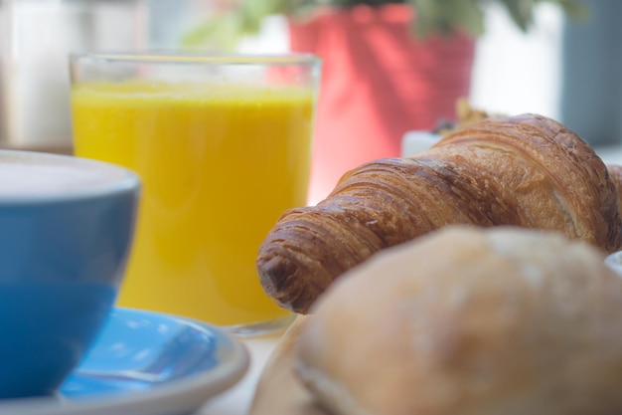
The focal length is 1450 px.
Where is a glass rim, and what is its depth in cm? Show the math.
Position in the image: (197, 57)
Edge pixels: (70, 57), (320, 59)
Size in the image = sqrt((320 - 70)^2 + (59 - 57)^2) = 250 px
True size: about 8.4 cm
Depth = focal length * true size / size in the image = 1450 * 8.4 / 250 = 48.7 cm
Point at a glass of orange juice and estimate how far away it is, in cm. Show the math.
Position in the image: (201, 170)
Edge pixels: (179, 53), (233, 329)
Size in the image = sqrt((233 - 179)^2 + (329 - 53)^2) = 281 px
True size: about 9.2 cm
Depth = focal length * true size / size in the image = 1450 * 9.2 / 281 = 47.5 cm
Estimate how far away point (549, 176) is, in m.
0.45
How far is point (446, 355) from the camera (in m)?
0.32
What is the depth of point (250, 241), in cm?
47.7
